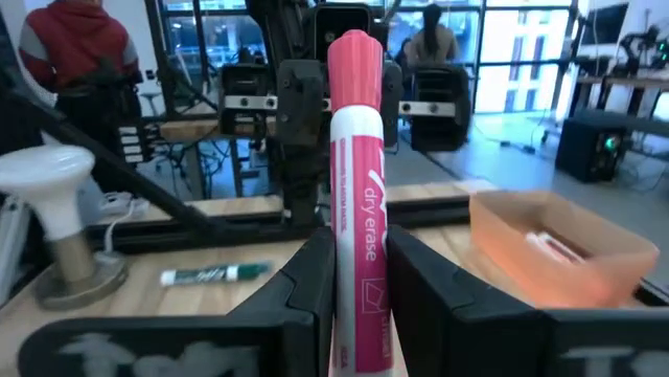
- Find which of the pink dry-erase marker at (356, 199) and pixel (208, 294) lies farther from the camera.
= pixel (208, 294)
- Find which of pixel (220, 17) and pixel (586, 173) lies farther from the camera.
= pixel (220, 17)
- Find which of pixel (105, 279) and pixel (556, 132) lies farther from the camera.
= pixel (556, 132)
